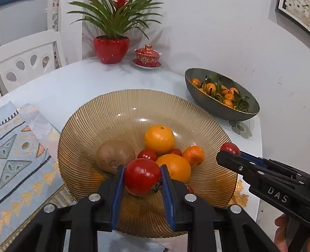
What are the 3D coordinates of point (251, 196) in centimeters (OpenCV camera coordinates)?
(20.8, 14.4, 24.6)

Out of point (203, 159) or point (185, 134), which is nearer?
point (203, 159)

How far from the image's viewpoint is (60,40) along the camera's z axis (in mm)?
521

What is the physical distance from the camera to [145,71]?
22.92 inches

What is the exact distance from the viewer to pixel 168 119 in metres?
0.318

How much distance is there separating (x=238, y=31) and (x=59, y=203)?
682 millimetres

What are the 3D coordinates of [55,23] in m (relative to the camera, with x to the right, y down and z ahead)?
(-0.520, -0.569, 0.545)

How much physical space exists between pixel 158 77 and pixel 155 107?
28.2 cm

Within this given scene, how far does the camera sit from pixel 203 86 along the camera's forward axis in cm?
42.7

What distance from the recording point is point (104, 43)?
1.654 feet

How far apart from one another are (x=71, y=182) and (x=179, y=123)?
23.1 centimetres

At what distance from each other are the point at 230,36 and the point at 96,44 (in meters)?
0.523

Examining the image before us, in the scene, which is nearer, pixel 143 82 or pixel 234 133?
pixel 234 133

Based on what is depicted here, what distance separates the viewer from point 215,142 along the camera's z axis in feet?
0.869

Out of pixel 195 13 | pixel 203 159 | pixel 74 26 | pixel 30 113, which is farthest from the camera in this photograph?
pixel 74 26

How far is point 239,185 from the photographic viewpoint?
9.87 inches

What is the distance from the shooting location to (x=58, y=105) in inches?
13.07

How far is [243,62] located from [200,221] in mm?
590

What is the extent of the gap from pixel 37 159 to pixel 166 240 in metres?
0.242

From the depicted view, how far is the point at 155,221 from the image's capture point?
0.167 meters

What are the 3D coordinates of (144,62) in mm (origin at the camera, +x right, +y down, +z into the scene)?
(-38, -250, 560)

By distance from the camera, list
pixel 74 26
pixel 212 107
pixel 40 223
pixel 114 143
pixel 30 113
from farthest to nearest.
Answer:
pixel 74 26, pixel 212 107, pixel 30 113, pixel 114 143, pixel 40 223
